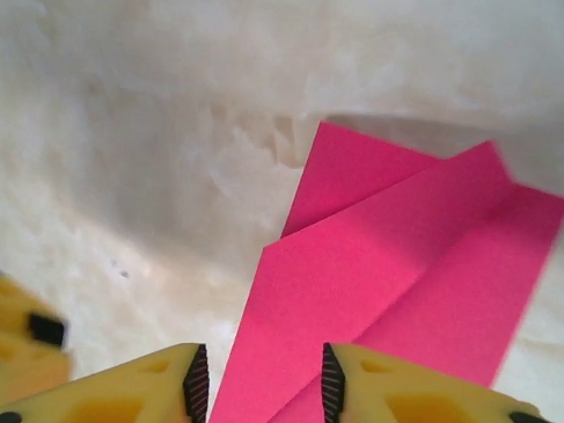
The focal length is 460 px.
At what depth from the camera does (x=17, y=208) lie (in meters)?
0.295

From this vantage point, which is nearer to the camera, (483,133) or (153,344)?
(483,133)

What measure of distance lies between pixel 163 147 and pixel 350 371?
0.182 meters

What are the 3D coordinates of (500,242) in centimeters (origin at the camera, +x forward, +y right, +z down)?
(15.9, 7.5, 1.1)

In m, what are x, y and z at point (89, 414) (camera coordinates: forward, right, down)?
(0.070, -0.030, 0.031)

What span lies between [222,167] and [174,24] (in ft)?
0.272

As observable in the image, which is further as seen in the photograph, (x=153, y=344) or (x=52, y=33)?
(x=52, y=33)

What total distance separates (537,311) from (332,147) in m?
0.093

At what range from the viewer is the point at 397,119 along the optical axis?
176 mm

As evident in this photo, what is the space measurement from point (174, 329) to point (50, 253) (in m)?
0.107

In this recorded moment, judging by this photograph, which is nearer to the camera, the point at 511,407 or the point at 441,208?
the point at 511,407

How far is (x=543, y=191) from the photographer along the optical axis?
6.02 inches

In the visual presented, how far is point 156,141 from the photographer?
23.6 cm

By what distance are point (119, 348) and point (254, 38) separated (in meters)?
0.176

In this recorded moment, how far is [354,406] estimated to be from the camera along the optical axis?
2.79 inches

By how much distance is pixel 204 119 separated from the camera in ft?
0.725

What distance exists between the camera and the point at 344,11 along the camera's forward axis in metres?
0.187

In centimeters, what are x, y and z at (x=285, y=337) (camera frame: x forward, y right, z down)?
(18.2, 0.1, 5.0)

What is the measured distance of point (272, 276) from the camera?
18.4 centimetres

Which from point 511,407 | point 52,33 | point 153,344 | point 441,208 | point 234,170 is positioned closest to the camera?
point 511,407

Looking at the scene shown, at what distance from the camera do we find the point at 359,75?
18.4 centimetres

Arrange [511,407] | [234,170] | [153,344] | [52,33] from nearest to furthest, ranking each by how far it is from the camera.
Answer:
[511,407] → [234,170] → [153,344] → [52,33]

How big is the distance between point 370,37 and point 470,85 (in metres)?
0.044
